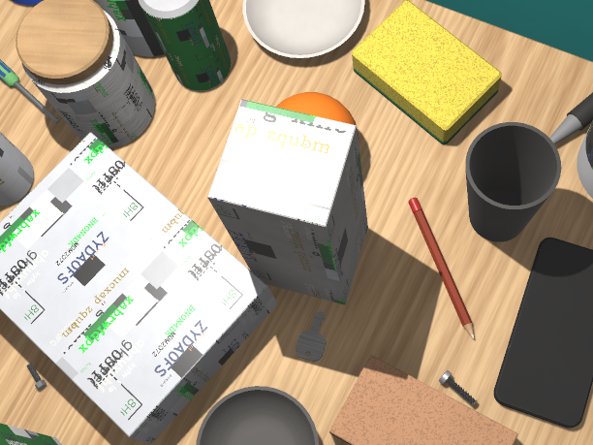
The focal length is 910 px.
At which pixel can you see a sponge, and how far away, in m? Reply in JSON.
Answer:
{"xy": [425, 72], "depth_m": 0.782}

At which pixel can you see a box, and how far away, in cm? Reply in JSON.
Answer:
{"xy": [118, 288], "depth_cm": 72.0}

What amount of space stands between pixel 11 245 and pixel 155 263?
0.122 m

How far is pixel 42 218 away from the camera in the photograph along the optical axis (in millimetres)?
746

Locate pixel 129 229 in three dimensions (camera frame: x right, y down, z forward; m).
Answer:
(-0.134, 0.005, 0.735)

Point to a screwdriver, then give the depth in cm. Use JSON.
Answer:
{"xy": [9, 77], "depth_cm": 85.1}

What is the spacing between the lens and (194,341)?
0.699m

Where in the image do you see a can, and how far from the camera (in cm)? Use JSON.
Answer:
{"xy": [186, 30], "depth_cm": 73.6}

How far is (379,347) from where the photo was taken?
0.746 m

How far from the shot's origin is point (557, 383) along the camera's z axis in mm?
713

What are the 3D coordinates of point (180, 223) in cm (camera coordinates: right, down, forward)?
(-9.3, 0.1, 73.1)

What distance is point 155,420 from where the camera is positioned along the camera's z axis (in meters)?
0.707

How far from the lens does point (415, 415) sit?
0.705m

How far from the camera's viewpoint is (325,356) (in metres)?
0.749

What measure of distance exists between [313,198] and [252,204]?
1.52 inches

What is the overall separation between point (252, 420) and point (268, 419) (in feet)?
0.044

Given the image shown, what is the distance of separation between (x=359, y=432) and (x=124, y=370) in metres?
0.187

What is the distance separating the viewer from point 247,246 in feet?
2.194
